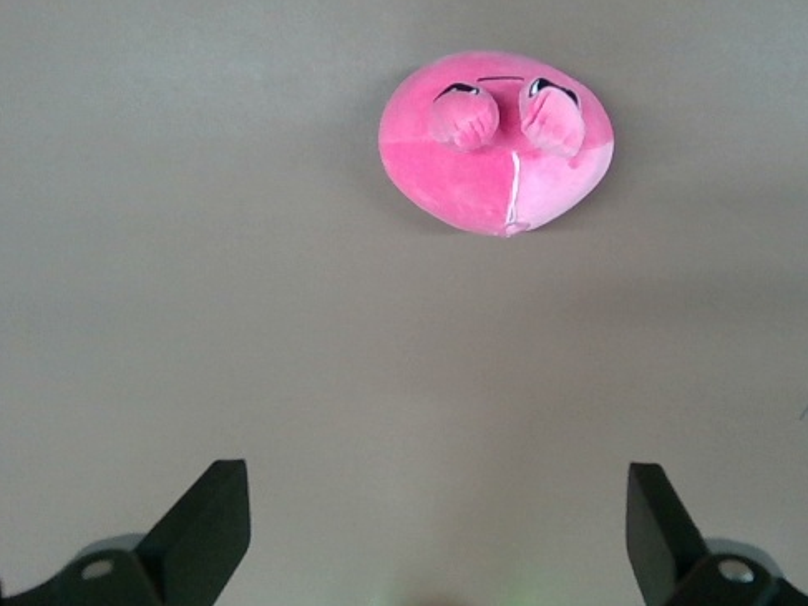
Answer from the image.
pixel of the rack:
No rack in view.
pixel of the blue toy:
Not visible.
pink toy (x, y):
(x=496, y=165)
